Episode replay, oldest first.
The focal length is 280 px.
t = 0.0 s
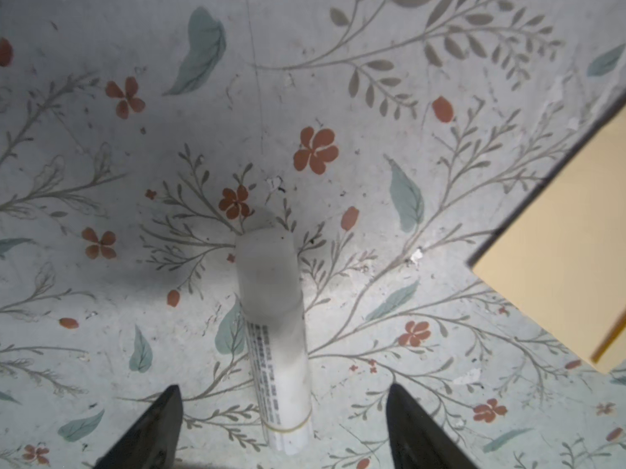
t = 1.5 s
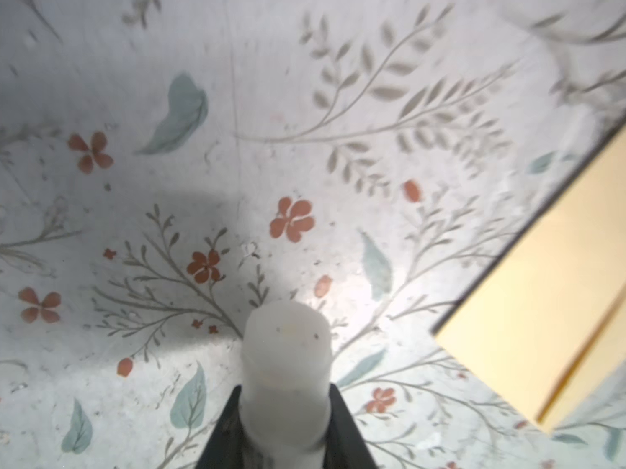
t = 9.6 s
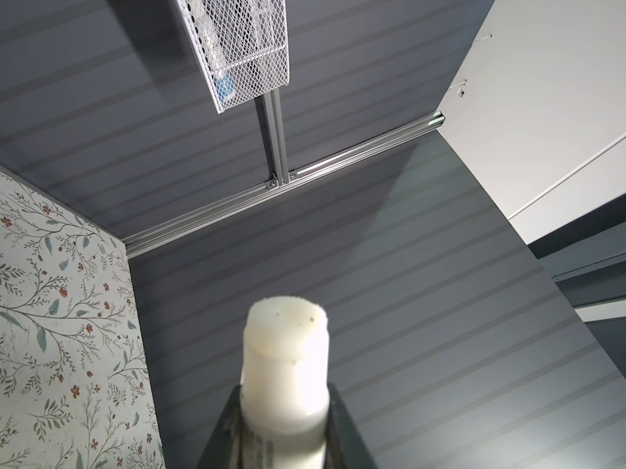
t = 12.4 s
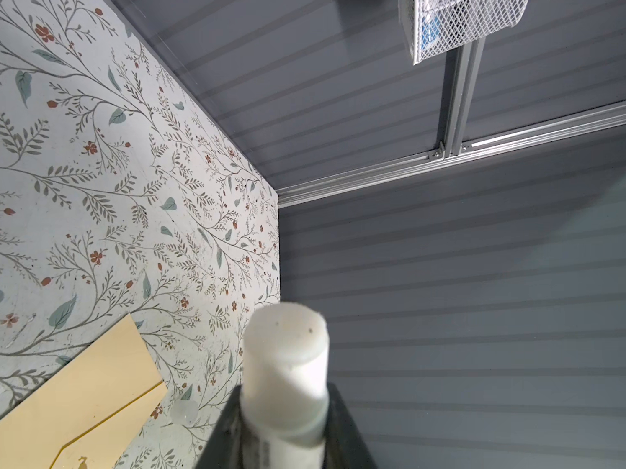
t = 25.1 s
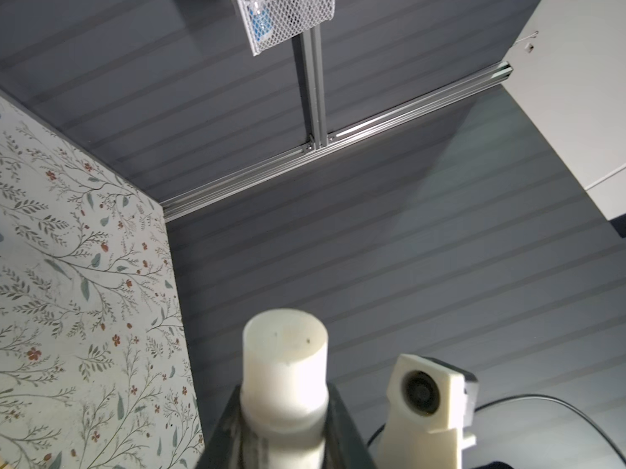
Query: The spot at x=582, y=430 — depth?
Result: That's 54 centimetres.
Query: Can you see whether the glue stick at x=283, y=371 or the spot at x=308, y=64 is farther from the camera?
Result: The spot at x=308, y=64 is more distant.
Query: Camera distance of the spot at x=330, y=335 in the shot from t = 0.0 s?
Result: 14 centimetres from the camera.
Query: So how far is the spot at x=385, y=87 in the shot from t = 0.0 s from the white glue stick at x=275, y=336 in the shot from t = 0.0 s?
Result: Somewhere around 9 centimetres.
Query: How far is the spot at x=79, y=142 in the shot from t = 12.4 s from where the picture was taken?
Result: Estimated at 28 centimetres.
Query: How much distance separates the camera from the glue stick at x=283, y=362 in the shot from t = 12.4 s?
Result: Close to 6 centimetres.
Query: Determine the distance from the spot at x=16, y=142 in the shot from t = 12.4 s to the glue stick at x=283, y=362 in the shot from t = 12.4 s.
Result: ~32 centimetres
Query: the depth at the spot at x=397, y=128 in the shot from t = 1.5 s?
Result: Approximately 11 centimetres.
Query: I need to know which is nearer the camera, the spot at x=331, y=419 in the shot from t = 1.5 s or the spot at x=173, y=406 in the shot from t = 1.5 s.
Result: Going with the spot at x=331, y=419 in the shot from t = 1.5 s.
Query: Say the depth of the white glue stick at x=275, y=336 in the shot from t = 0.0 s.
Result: About 10 centimetres.
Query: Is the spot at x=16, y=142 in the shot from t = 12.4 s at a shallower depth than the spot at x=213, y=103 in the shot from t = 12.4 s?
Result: yes
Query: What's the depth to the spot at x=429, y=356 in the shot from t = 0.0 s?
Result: The depth is 15 centimetres.
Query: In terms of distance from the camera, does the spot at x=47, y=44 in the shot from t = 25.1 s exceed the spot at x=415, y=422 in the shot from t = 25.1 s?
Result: yes
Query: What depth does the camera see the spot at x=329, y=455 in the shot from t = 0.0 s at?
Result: The camera is 17 centimetres from the spot at x=329, y=455 in the shot from t = 0.0 s.
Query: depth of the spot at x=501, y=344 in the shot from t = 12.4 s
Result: Close to 58 centimetres.
